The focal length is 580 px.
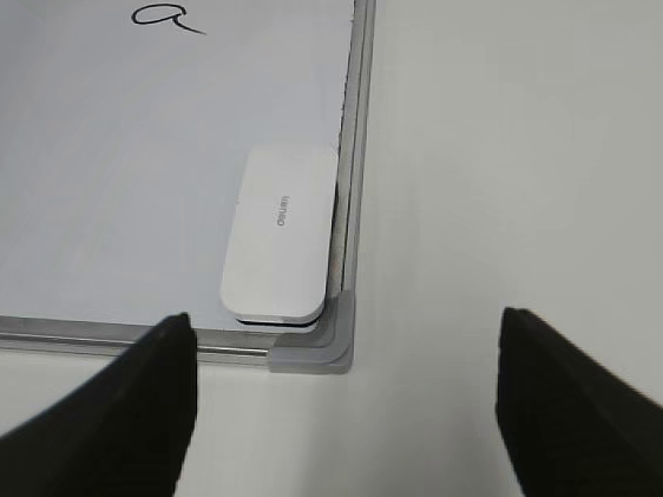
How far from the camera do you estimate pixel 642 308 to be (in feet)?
1.133

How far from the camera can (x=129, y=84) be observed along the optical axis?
1.547 ft

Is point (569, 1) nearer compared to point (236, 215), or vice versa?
point (236, 215)

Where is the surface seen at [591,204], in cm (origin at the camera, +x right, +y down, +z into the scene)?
(17.8, -3.0, 39.1)

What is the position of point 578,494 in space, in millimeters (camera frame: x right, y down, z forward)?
(36, 35, 84)

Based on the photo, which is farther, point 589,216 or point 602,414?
point 589,216

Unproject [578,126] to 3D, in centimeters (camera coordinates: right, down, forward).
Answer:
(18.8, -9.2, 43.3)

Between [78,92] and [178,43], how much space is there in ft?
0.304

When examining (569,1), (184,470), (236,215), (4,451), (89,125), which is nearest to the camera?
(4,451)

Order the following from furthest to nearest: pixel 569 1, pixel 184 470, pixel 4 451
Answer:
pixel 569 1 → pixel 184 470 → pixel 4 451

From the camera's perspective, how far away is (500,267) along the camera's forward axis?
0.367 metres

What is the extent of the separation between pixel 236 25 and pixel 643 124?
0.345m

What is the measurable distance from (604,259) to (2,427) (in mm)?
367

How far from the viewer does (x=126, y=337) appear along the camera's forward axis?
1.121 ft

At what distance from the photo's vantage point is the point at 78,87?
47.1cm

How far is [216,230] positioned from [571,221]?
237 mm

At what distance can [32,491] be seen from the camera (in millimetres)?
66

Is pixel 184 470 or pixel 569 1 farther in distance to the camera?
pixel 569 1

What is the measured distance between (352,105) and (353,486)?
0.271m

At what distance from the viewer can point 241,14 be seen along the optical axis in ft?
1.702

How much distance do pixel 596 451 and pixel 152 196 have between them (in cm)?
36.9

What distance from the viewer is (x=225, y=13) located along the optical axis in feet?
1.706

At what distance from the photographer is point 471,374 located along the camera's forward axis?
0.330m
